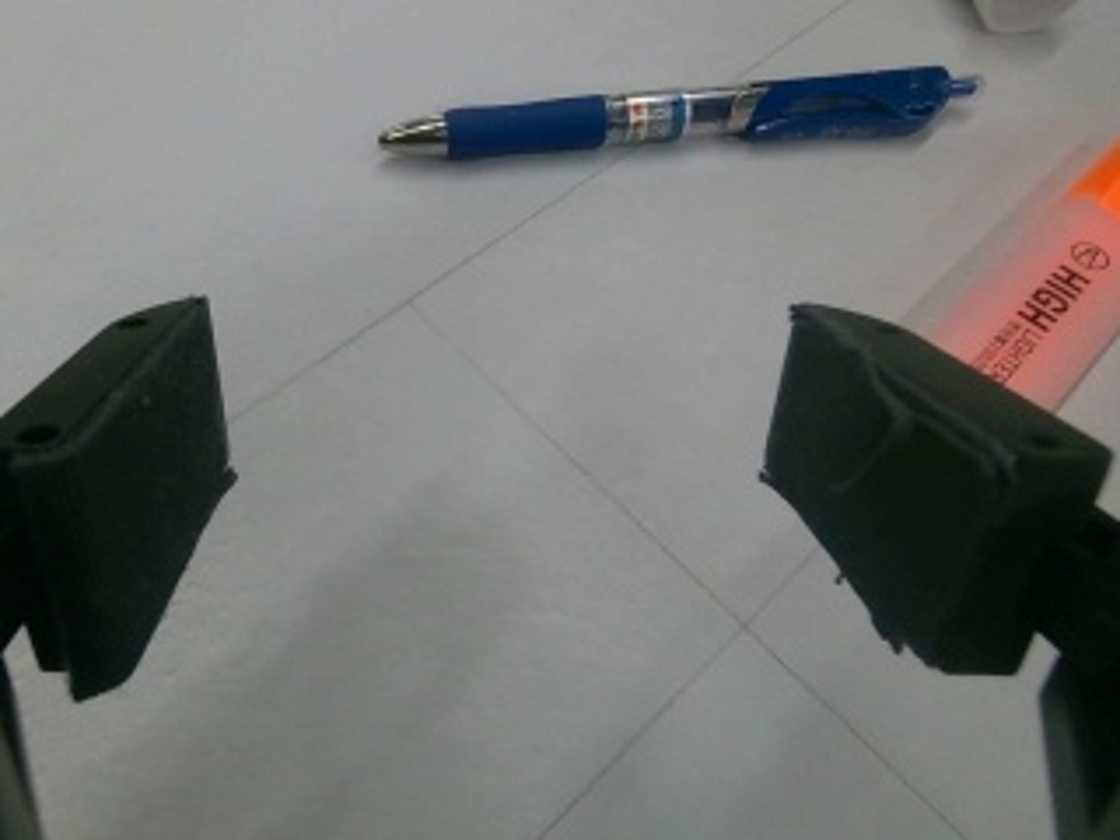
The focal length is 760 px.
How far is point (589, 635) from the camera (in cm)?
13.2
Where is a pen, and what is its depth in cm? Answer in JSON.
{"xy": [883, 103], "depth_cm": 18.3}
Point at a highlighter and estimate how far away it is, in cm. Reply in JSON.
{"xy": [1034, 323], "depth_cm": 14.3}
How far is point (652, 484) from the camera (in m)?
0.145
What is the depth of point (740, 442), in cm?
14.9
